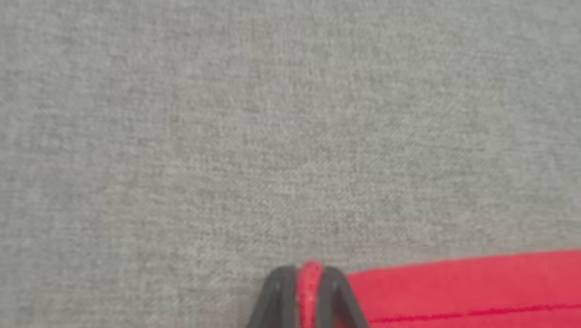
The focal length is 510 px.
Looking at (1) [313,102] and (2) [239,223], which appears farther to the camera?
(1) [313,102]

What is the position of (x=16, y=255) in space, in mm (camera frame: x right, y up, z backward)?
(-49, -16, -91)

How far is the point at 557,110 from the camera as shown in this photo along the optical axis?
146mm

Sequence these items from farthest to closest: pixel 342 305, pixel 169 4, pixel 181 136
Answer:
1. pixel 169 4
2. pixel 181 136
3. pixel 342 305

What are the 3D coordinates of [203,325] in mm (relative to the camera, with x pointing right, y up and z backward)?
(-16, -29, -90)

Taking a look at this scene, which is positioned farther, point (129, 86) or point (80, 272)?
point (129, 86)

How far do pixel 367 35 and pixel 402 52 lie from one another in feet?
0.035

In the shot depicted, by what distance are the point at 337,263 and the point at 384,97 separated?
51 millimetres

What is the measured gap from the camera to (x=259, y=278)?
98mm

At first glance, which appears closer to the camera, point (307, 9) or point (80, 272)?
point (80, 272)

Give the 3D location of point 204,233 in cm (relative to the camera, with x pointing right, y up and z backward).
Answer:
(-1.7, -1.4, -10.1)

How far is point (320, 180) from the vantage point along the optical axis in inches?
4.48

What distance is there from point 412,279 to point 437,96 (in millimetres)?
56

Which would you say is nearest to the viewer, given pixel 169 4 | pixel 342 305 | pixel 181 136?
pixel 342 305

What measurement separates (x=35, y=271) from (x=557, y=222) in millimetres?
116

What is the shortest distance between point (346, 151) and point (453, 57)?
5.2 cm

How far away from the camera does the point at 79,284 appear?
0.090m

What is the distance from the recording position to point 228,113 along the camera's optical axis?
0.392ft

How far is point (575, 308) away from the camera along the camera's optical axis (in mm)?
107

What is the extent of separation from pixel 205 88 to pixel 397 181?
49 millimetres

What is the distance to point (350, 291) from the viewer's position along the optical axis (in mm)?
90

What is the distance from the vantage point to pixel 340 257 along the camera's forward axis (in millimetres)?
103

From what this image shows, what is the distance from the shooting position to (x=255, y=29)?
0.453ft
